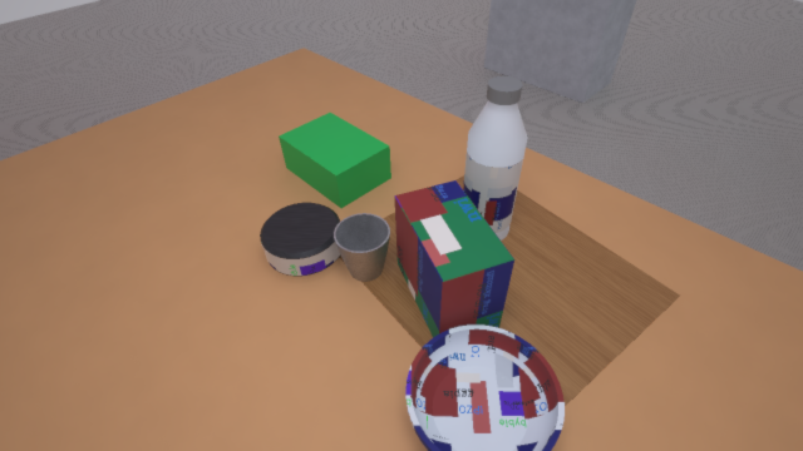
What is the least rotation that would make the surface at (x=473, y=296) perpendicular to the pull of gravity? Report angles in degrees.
90

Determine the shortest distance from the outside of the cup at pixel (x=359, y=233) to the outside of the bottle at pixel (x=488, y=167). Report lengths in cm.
9.1

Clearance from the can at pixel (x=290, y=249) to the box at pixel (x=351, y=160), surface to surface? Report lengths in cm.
3.2

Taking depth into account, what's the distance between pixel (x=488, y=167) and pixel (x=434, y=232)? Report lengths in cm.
9.8

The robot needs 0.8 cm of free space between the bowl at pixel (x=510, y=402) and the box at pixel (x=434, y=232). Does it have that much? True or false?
False.

